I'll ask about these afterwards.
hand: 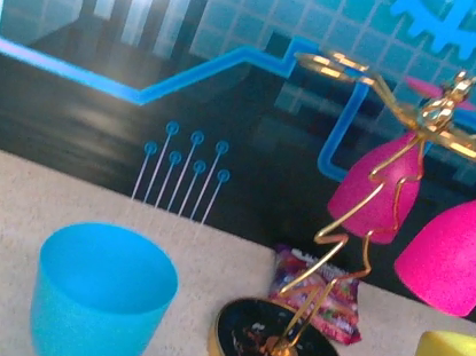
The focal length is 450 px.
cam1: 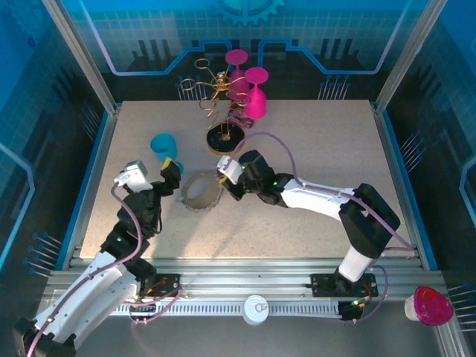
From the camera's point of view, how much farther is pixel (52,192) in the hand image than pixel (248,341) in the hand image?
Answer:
0.118 metres
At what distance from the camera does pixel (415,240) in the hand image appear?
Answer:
0.472 metres
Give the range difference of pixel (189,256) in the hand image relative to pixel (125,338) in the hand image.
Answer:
0.351 metres
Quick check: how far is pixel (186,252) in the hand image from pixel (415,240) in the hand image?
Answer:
0.281 metres
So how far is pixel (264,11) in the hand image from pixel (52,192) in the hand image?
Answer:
0.361 metres
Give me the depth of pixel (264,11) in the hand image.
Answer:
0.553 metres
